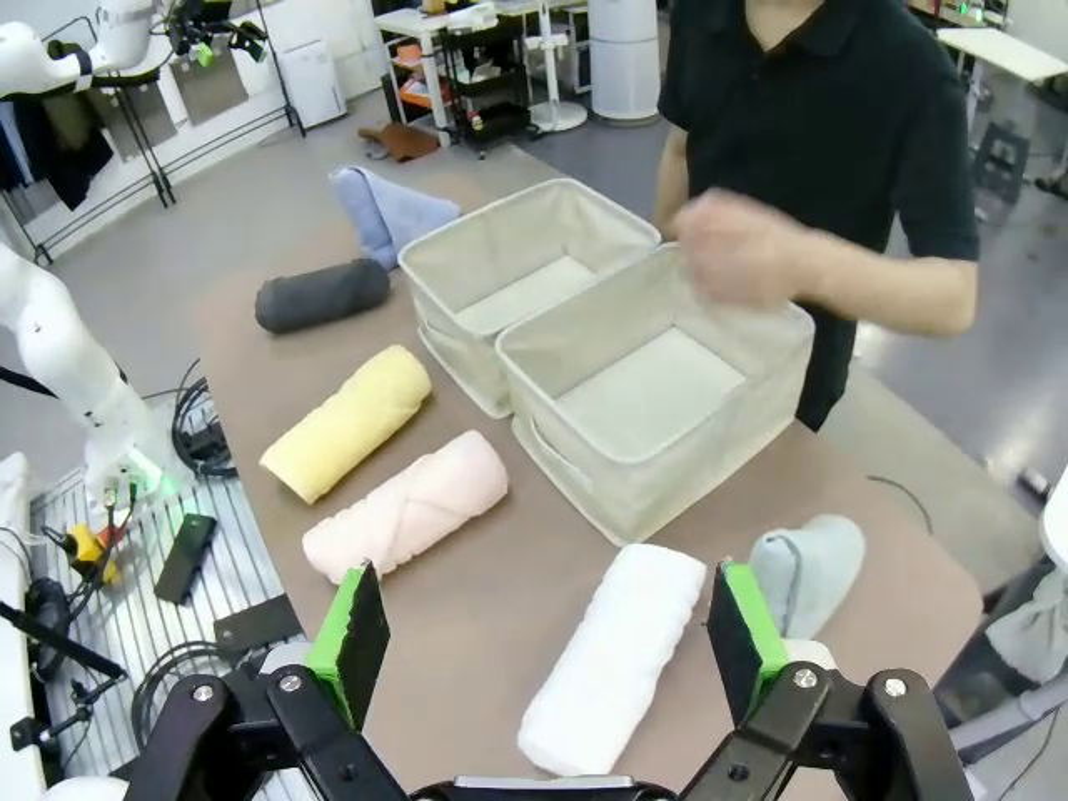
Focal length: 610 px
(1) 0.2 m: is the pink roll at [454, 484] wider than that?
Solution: no
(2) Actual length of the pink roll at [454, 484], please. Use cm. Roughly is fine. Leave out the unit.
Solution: 21
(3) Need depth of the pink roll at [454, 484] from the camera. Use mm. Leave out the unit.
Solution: 602
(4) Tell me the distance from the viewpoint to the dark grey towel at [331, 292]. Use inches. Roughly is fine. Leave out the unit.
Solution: 34
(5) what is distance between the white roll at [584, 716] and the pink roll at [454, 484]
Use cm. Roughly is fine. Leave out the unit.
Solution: 26
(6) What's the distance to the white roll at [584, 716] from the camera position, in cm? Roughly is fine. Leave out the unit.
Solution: 44
